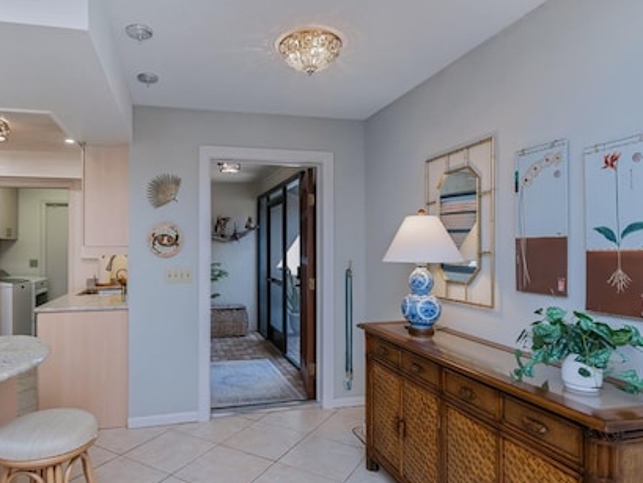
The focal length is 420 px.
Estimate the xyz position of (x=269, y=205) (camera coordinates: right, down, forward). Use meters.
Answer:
(-0.82, -0.53, 6.32)

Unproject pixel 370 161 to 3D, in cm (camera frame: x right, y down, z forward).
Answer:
(38, -67, 372)

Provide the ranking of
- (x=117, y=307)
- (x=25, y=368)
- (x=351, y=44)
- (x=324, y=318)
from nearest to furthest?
(x=25, y=368) < (x=351, y=44) < (x=117, y=307) < (x=324, y=318)

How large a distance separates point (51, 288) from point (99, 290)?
2.66m

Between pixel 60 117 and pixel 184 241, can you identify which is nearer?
pixel 60 117

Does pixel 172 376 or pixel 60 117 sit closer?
pixel 60 117

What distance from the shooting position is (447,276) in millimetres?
2722

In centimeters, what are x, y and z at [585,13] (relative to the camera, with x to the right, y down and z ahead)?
(106, -93, 193)

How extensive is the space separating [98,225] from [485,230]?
2788 millimetres

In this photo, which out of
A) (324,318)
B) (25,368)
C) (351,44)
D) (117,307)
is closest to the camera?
(25,368)

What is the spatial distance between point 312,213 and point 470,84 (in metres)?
1.70

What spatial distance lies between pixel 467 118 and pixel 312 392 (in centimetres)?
258

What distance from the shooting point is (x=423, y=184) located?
117 inches

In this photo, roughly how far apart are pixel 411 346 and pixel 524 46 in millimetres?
1564

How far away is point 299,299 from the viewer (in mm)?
4402

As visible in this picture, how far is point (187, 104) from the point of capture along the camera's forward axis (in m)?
3.17

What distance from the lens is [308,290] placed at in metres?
3.88

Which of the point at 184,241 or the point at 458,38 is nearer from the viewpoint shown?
the point at 458,38

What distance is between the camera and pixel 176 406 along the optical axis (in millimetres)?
3162

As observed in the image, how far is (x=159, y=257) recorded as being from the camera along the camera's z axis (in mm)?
3149

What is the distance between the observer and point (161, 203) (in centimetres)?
316

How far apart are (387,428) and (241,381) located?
220 cm

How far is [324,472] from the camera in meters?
2.56
